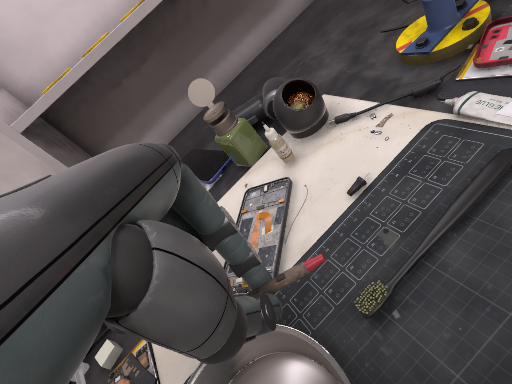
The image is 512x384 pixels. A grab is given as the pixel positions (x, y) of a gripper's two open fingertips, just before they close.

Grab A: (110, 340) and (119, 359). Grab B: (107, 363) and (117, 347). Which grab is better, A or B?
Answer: A

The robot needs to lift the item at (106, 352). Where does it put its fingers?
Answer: [[101, 372], [122, 339]]

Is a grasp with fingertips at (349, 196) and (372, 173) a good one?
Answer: No

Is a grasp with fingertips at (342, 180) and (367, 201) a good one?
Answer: Yes

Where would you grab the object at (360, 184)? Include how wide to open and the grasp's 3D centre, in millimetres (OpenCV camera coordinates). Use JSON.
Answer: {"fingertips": [[345, 176], [372, 199]], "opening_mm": 48, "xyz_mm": [105, -5, 312]}

